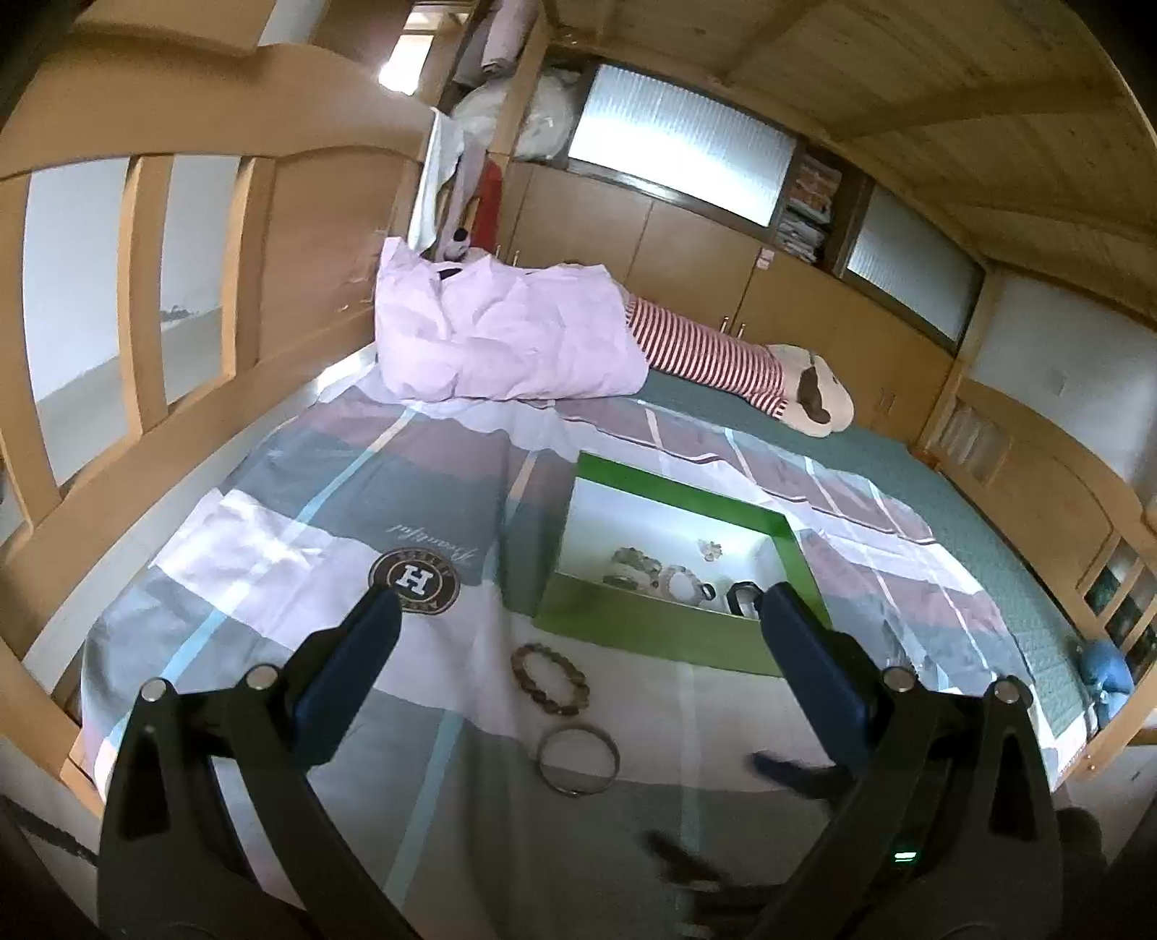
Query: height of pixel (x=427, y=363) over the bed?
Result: 6.2 cm.
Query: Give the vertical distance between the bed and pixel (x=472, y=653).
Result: 0.0 cm.
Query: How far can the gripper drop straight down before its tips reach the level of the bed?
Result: 20.9 cm.
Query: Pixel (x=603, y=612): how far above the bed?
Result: 4.0 cm.
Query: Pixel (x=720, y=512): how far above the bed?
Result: 4.5 cm.
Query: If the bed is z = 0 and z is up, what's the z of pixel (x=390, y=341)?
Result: 7.9 cm.
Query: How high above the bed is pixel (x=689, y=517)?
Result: 2.8 cm.
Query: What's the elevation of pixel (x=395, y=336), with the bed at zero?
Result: 8.6 cm.
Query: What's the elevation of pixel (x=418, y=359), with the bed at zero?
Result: 6.6 cm.
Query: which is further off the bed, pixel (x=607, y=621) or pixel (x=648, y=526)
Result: Pixel (x=607, y=621).
